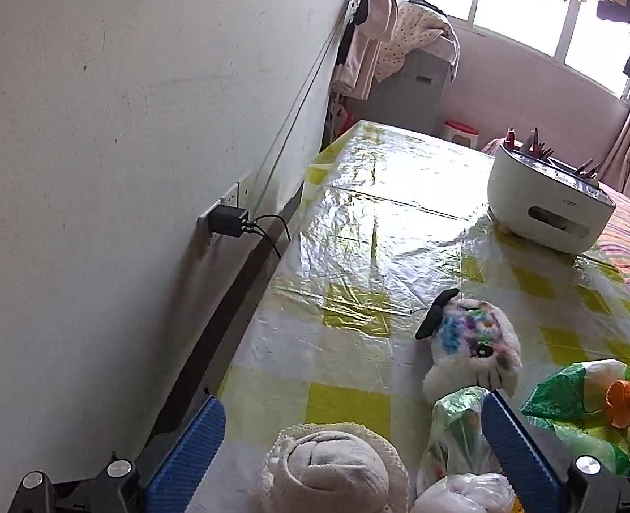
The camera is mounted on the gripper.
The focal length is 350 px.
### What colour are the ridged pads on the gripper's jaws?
The ridged pads are blue.

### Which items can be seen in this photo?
The photo shows a plush toy, plastic bags, a rolled pale cloth, a white container holding pens, a black plug in a wall socket, hanging clothes and a window.

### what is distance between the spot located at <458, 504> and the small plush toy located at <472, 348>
115 millimetres

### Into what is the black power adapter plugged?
A socket on the wall.

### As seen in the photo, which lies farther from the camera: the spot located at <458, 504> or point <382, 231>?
Point <382, 231>

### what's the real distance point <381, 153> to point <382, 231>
324 millimetres

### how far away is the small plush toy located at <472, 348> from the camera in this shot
209 millimetres

